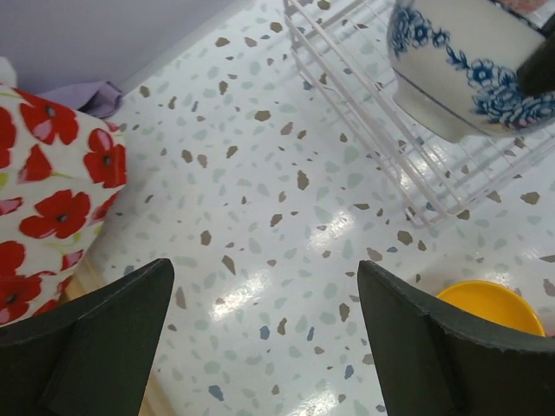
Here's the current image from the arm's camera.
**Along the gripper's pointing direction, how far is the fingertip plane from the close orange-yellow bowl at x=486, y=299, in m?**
0.077 m.

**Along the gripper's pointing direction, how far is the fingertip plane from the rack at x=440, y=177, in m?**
0.212 m.

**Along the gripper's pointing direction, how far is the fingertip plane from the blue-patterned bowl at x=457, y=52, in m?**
0.071 m.

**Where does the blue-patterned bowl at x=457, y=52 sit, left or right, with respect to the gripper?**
Right.

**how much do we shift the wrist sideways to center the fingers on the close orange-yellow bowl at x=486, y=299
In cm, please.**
21.6 cm right.

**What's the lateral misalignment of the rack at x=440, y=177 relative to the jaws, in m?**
0.195 m right.

